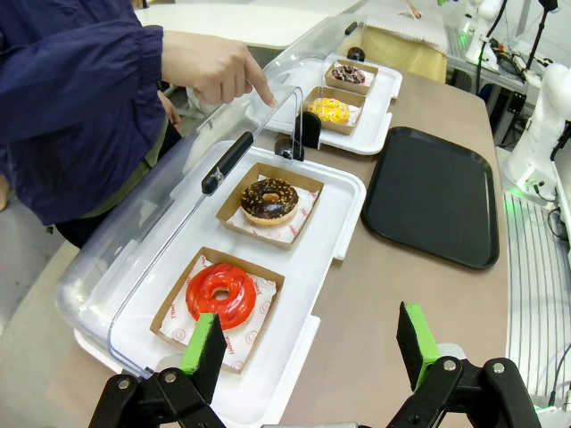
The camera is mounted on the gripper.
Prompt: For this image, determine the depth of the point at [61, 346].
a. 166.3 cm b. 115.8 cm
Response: b

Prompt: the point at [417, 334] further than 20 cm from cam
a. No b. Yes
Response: a

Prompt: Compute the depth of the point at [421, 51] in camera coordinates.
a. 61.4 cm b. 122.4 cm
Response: b

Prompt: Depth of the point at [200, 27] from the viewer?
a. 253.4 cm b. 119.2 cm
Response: b

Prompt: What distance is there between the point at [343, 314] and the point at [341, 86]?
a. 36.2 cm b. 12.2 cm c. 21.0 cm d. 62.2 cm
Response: d

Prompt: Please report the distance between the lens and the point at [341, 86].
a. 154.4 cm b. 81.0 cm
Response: b

